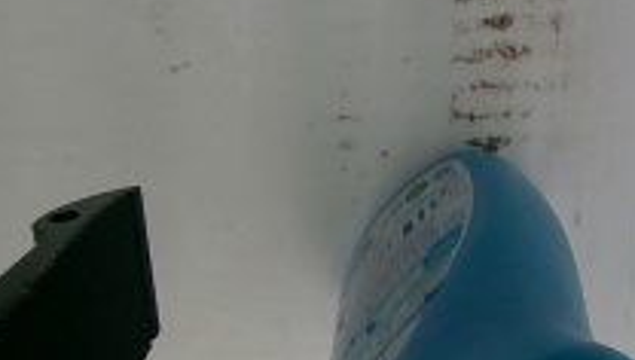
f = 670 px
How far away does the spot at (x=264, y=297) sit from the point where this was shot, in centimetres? about 27.7 cm
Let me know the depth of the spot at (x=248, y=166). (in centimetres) about 26.1 cm
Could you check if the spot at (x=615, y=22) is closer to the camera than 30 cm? yes
